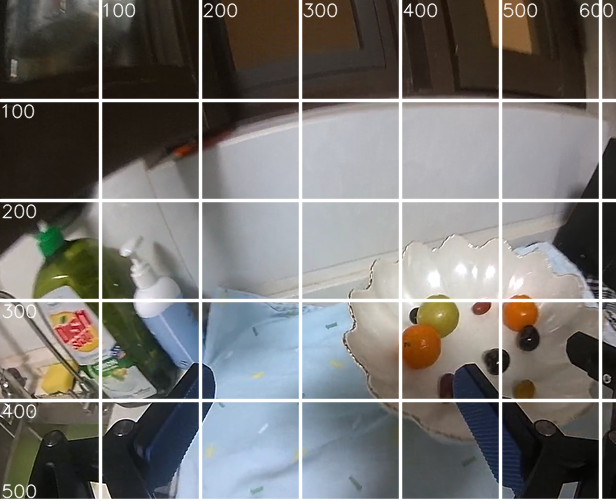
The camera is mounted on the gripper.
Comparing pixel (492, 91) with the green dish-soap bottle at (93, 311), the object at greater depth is pixel (492, 91).
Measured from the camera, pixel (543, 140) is 31.9 cm away.
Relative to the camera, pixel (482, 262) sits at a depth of 34.1 cm.
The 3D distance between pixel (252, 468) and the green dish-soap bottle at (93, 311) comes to 22.4 cm.
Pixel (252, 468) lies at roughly 21.9 cm from the camera.
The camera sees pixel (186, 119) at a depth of 23.0 cm.
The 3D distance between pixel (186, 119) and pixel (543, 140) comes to 47.0 cm.
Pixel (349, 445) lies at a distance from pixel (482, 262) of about 28.0 cm.
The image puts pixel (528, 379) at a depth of 21.7 cm.
